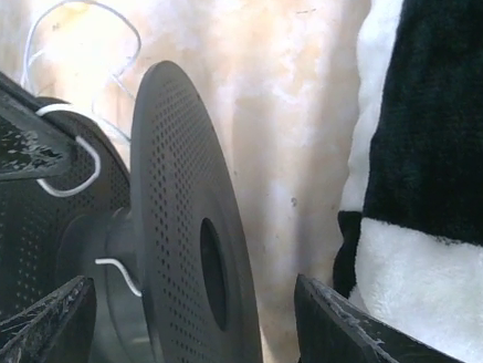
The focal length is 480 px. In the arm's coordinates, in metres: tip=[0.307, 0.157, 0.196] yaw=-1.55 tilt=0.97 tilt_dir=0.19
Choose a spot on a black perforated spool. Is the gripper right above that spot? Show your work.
Black perforated spool: at (198, 293)
Spot straight below the gripper: (255, 272)
Error right in the picture ≈ -0.005 m
Error up in the picture ≈ -0.005 m
Picture right, in the arm's axes = (cos(yaw), sin(yaw)) = (cos(-1.55), sin(-1.55)) = (0.021, -1.000)
Picture up, in the arm's axes = (-sin(yaw), cos(yaw)) = (1.000, 0.021)
Move = error right × picture right + error up × picture up = -0.005 × (0.021, -1.000) + (-0.005) × (1.000, 0.021) = (-0.005, 0.005) m
Goal = tip + move = (0.307, 0.157) + (-0.005, 0.005) = (0.302, 0.162) m
Distance to move = √((-0.005)² + 0.005²) = 0.007 m
Lined up (within 0.02 m)? 0.007 < 0.02, so yes
